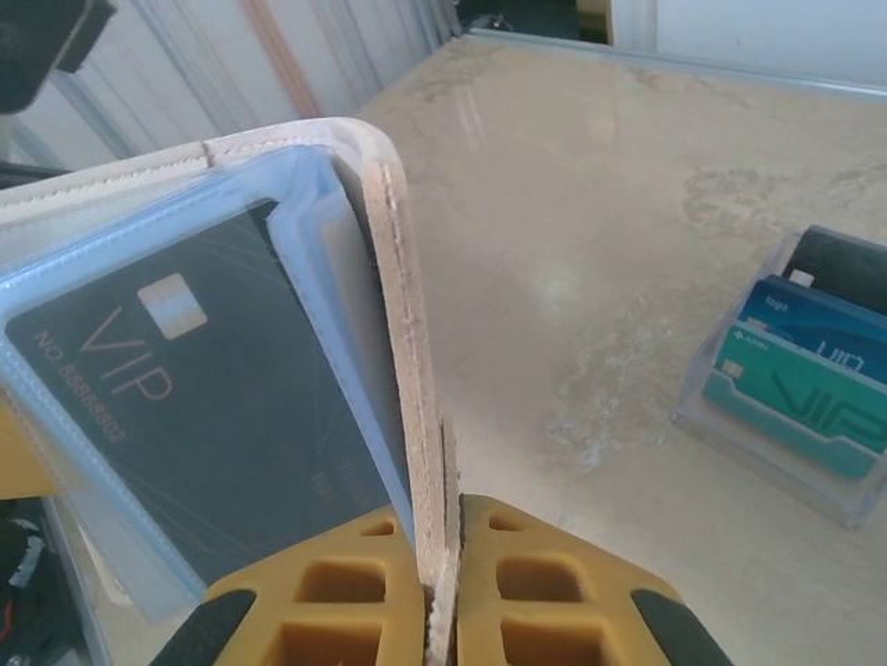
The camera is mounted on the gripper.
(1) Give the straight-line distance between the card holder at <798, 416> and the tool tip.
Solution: It measures 27.9 cm.
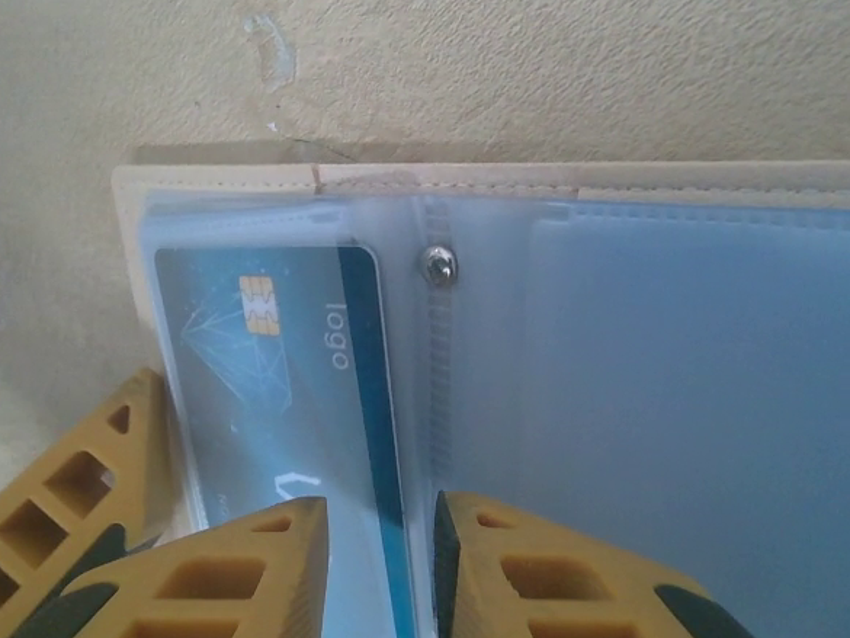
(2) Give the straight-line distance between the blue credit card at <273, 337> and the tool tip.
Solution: It measures 3.8 cm.
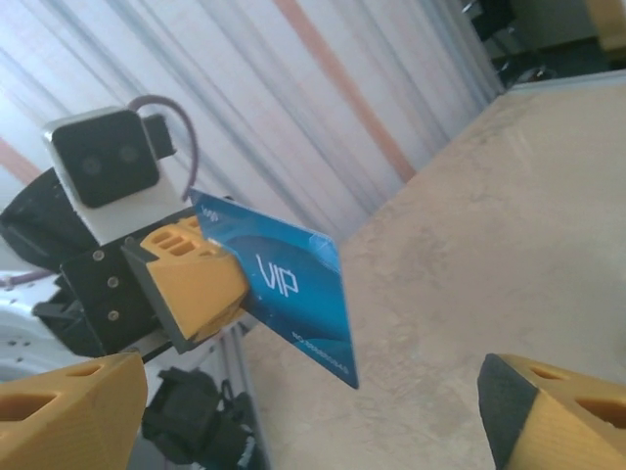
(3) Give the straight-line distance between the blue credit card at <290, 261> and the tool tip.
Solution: It measures 3.4 cm.
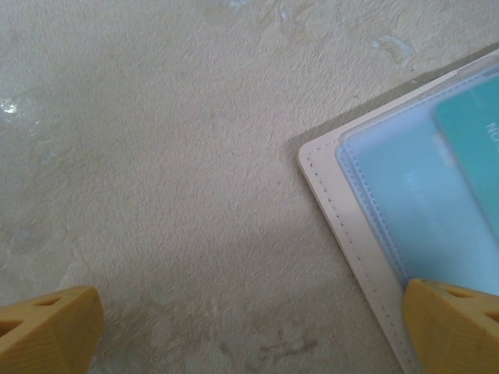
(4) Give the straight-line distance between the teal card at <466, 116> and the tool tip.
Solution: It measures 9.0 cm.
